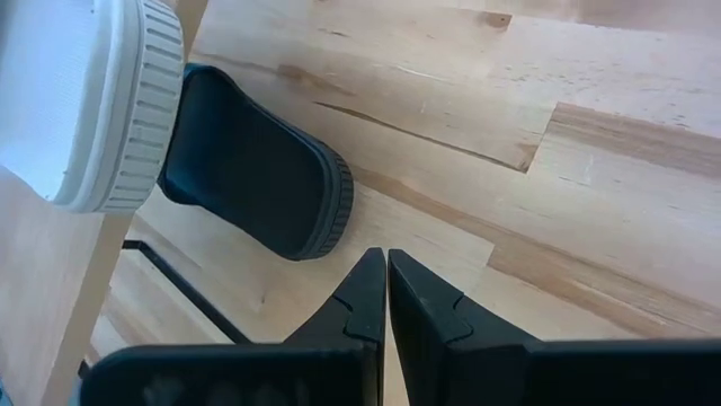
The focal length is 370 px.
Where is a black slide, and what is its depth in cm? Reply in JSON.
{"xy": [249, 168], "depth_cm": 27.6}
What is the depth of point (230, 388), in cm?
3.7
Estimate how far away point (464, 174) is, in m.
0.226
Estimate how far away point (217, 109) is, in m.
0.296
